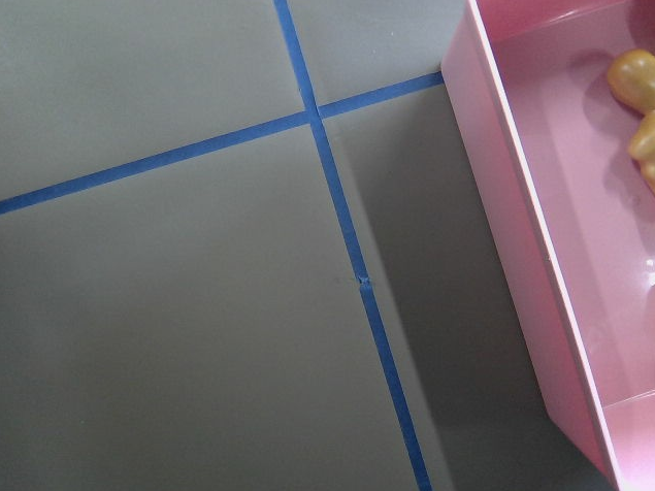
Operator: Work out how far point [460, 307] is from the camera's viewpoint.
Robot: approx. 14.8 inches
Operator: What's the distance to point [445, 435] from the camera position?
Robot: approx. 14.8 inches
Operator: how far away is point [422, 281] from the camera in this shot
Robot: approx. 14.8 inches
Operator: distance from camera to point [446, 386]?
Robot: approx. 14.8 inches
